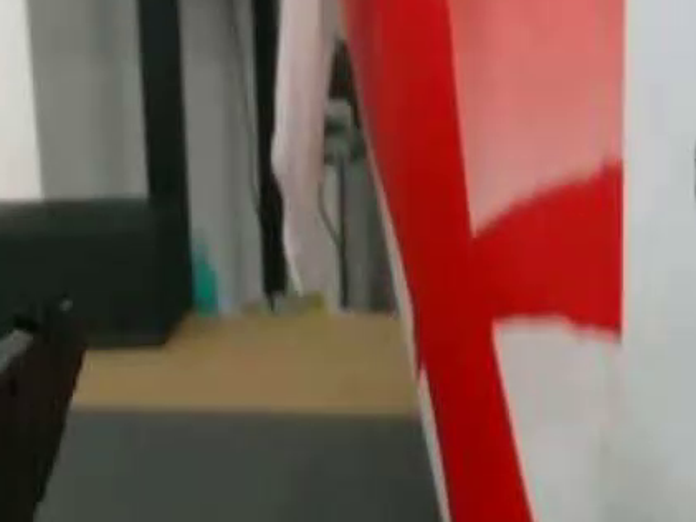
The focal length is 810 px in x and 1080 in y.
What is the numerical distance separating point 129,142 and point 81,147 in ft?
0.380

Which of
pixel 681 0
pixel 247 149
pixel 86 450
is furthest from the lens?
pixel 247 149

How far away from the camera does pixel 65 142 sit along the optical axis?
0.929m

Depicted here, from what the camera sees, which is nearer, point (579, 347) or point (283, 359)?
point (579, 347)

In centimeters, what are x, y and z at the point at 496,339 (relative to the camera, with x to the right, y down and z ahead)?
(3.7, 1.5, 20.2)

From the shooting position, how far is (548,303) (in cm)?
19.5

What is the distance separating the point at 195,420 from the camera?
56.3 cm

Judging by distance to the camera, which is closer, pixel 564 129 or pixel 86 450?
pixel 564 129

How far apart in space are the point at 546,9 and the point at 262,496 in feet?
1.033

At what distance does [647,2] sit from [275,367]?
52.6 cm

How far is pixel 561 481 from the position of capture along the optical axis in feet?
0.642

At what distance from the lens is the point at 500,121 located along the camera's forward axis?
0.198 m

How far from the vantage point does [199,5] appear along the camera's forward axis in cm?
122.1

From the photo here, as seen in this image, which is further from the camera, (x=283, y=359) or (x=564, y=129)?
(x=283, y=359)

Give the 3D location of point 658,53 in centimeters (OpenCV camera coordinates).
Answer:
(7.0, -3.5, 18.4)

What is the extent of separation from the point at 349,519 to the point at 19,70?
618mm

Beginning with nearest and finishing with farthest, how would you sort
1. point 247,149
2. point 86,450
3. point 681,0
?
point 681,0 < point 86,450 < point 247,149

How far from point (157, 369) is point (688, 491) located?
0.551 m

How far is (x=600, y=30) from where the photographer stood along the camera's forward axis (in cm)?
18.6

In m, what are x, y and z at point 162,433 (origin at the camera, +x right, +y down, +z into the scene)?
(-0.124, 0.088, 0.540)

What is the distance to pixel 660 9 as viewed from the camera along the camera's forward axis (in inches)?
7.21

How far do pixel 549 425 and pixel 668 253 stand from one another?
0.041 m

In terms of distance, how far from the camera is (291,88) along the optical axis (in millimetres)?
272
